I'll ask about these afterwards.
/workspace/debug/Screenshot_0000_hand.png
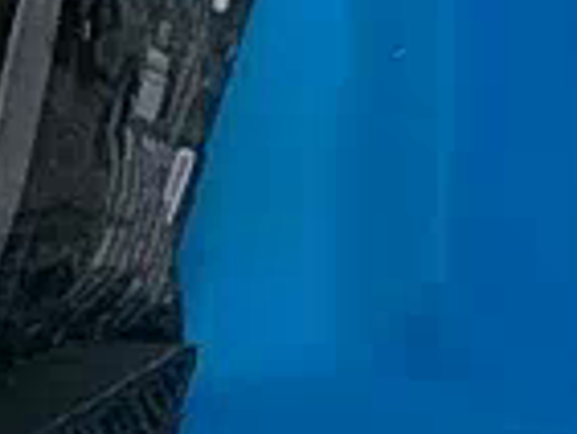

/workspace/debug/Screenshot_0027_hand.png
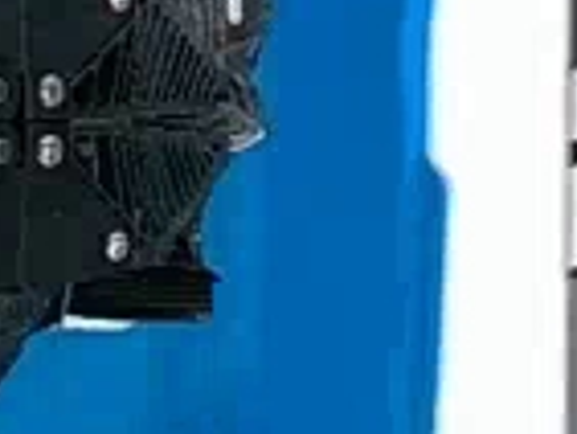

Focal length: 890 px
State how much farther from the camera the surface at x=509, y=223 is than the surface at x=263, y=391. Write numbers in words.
four inches

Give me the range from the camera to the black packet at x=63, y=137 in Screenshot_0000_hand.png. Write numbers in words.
eight inches

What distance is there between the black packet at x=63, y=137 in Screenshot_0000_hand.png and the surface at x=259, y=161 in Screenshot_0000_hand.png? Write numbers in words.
three inches

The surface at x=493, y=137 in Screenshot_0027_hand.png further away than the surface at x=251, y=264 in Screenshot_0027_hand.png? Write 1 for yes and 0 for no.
1

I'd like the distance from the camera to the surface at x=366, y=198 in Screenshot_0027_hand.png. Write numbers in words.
twelve inches

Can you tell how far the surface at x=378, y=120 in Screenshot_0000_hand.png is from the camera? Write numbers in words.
ten inches

